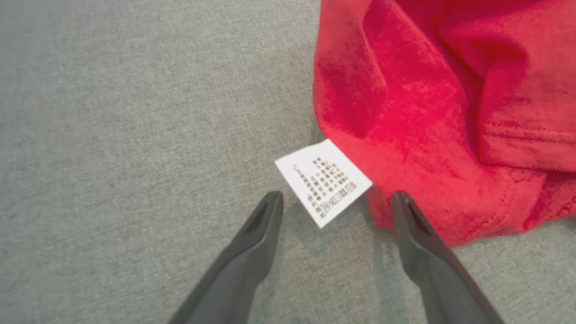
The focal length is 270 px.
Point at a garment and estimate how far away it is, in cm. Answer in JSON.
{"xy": [474, 104], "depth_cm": 12.4}
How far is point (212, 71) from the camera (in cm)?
15.8
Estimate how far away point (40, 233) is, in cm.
10.8
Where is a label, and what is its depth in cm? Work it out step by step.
Position in the image: (323, 182)
Opposite edges: (300, 149), (347, 207)
Apparent size = √((347 − 300)² + (207 − 149)²) = 75 px
Actual size ≈ 2.8 cm
Distance = focal length × actual size / apparent size = 270 × 2.8 / 75 = 10.1 cm
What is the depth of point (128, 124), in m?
0.135
